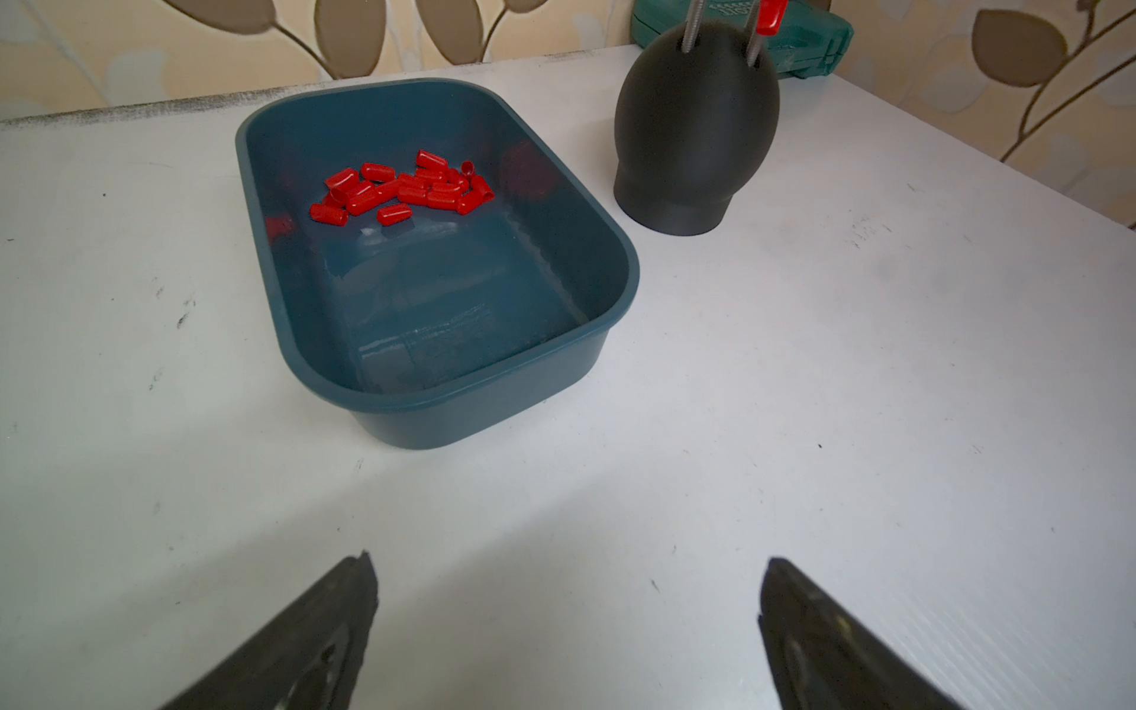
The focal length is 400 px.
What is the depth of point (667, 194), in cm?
29.3
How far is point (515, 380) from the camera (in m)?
0.18
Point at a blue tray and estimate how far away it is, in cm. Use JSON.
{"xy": [439, 319], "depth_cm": 24.8}
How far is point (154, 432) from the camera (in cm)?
19.4
